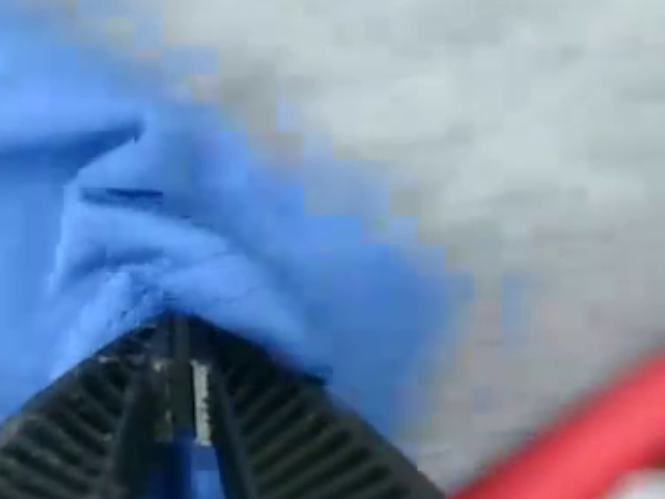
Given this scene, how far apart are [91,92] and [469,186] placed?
64mm

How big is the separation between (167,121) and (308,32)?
0.086ft

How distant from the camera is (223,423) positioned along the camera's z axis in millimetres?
110

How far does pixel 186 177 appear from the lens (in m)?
0.128

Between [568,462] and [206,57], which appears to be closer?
[206,57]

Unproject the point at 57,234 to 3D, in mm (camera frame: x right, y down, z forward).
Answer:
(-45, -2, 129)

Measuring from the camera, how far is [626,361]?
0.155 m

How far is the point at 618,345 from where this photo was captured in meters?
0.154

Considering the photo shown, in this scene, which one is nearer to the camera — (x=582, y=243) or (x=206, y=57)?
(x=206, y=57)

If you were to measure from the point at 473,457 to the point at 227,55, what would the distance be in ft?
0.292

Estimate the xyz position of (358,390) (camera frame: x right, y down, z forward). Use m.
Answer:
(0.005, 0.026, 0.150)

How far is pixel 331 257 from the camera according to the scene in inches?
5.46

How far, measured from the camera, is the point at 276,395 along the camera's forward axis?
11.4cm

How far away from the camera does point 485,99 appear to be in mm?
134

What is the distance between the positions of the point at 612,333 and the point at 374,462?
70 mm

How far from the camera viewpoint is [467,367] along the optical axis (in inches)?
5.97

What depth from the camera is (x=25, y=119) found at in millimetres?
120

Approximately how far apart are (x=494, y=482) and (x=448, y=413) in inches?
0.63

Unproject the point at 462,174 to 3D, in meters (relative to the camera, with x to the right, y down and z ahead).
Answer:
(0.022, -0.013, 0.138)
